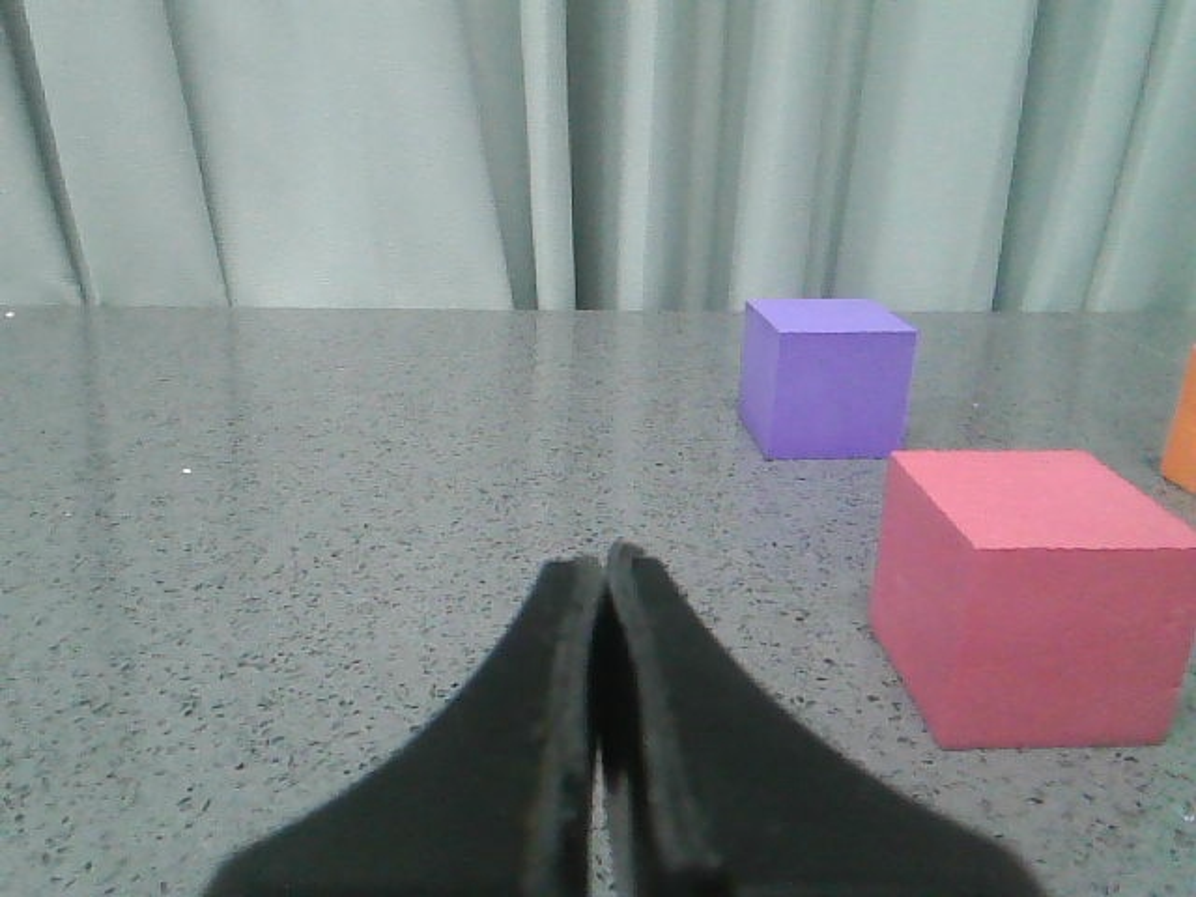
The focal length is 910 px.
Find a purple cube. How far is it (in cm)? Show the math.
Position in the image: (828, 363)
Endpoints: (740, 379), (911, 379)
Size in the image = 911 - 740 = 171 px
Real size ~ 7.9 cm
Depth = focal length * real size / size in the image = 910 * 7.9 / 171 = 42.0 cm
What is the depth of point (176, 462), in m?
0.396
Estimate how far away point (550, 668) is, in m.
0.088
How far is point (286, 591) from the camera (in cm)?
30.2
